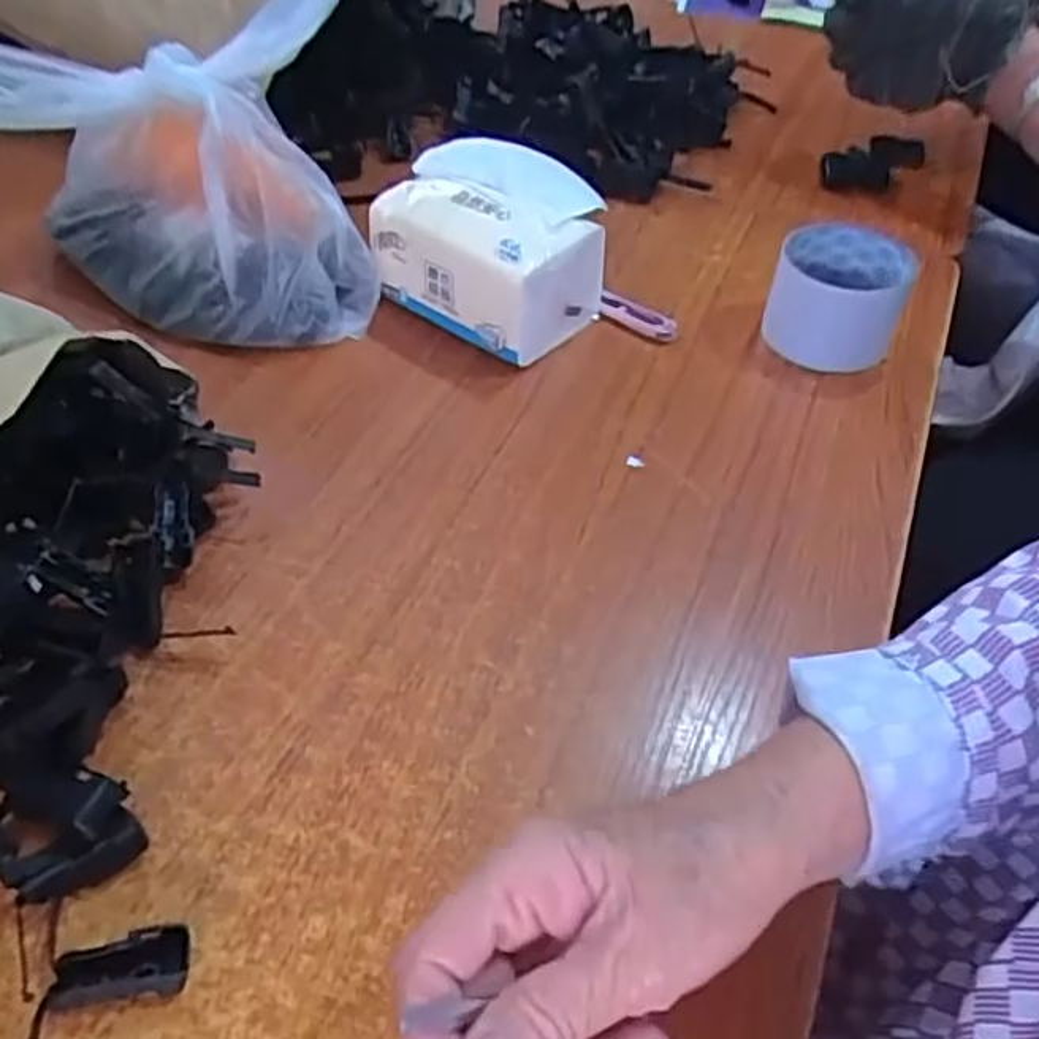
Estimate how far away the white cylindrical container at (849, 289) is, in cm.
58.0
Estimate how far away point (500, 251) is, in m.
0.544
